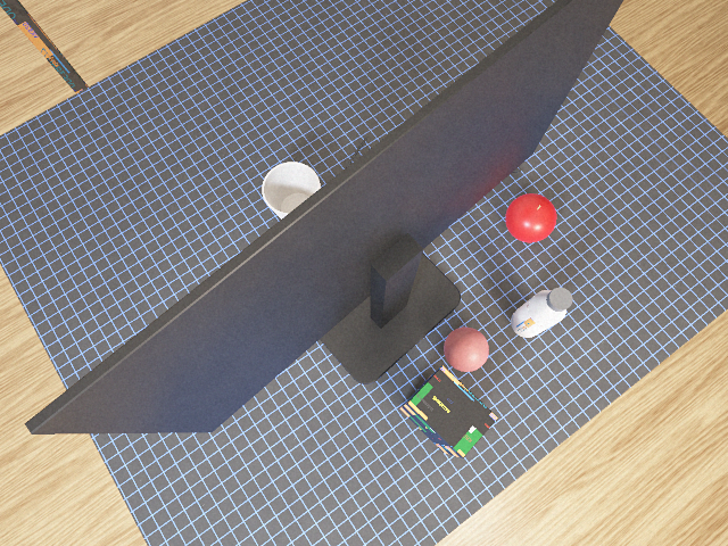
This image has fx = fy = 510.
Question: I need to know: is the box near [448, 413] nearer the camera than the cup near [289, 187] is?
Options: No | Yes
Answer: Yes

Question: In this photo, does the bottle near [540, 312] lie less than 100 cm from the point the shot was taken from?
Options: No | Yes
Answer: Yes

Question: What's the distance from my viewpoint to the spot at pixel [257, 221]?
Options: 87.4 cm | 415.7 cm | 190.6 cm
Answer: 87.4 cm

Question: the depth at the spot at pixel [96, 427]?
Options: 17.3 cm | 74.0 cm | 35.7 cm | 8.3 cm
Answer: 35.7 cm

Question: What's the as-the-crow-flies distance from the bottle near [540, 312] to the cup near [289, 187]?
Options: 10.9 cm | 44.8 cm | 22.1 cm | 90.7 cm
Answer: 44.8 cm

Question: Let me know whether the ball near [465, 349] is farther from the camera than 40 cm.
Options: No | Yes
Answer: Yes

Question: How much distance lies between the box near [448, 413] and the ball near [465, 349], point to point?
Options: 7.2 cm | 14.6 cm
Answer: 14.6 cm

